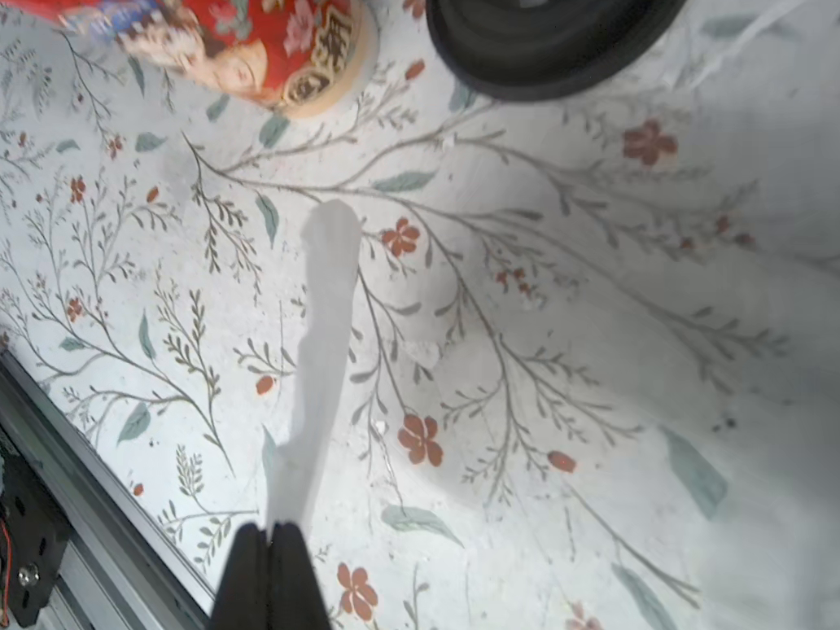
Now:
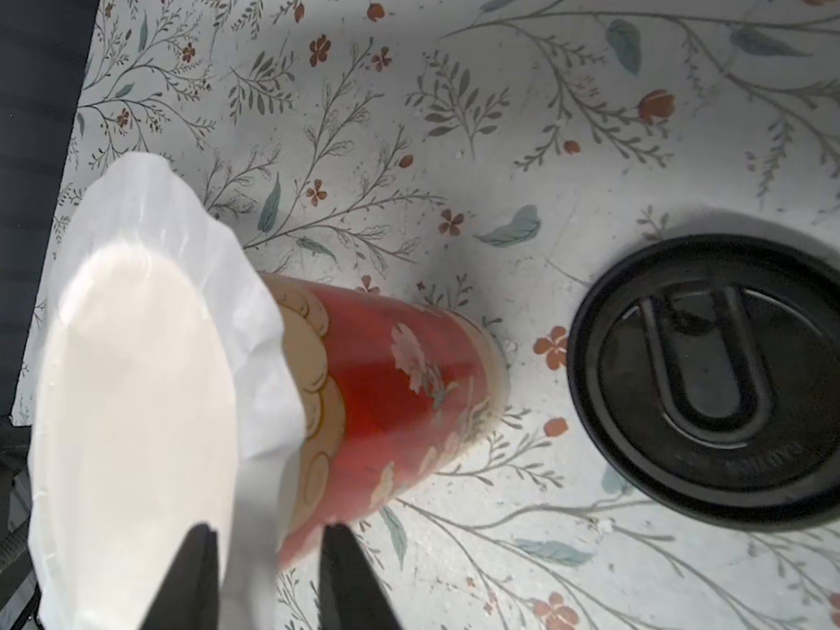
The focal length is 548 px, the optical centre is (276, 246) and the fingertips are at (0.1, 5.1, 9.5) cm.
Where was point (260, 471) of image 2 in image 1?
out of view
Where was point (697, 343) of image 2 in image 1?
out of view
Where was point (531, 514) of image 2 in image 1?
[388, 155]
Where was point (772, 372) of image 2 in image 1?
out of view
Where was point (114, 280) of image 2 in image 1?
out of view
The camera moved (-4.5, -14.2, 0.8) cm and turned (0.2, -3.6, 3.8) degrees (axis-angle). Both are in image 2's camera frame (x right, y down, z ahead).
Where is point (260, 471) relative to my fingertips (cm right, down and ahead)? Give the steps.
Same point in image 1: out of view, so can't triangulate
Depth by eye ~ 9.8 cm
Right of the camera ~ -0.3 cm
Down from the camera ~ 3.7 cm
Offset = (right, down, depth) - fingertips = (-0.3, 3.7, 9.8) - (0.1, 5.1, 9.5) = (-0.4, -1.4, 0.3) cm
If I closed now, would that point be between the fingertips? maybe
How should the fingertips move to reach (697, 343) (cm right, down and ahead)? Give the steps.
Same point in image 1: out of view, so can't triangulate
Depth by eye ~ 17.9 cm
Right of the camera ~ 13.8 cm
Down from the camera ~ 3.0 cm
Offset = (right, down, depth) - fingertips = (13.8, 3.0, 17.9) - (0.1, 5.1, 9.5) = (13.7, -2.1, 8.4) cm
If I closed now, would that point be between the fingertips? no
